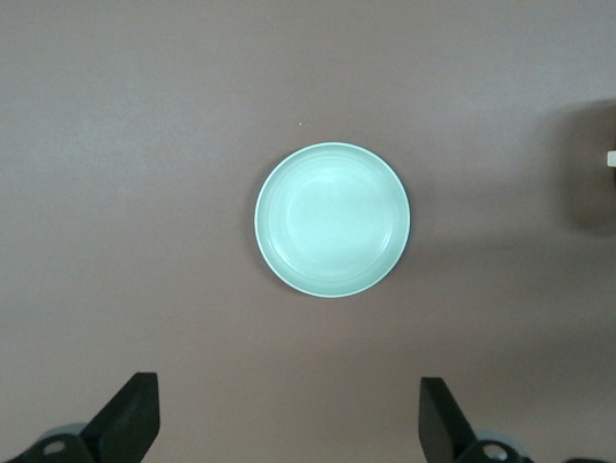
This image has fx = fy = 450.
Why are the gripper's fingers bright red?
They aren't red; they're black.
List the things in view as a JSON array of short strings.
["mint green plate", "grey-brown surface", "black gripper fingers", "small white object at the right edge"]
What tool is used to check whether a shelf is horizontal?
A spirit level.
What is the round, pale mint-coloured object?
It is a plate.
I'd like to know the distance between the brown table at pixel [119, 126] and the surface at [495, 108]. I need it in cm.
approx. 44.6 cm
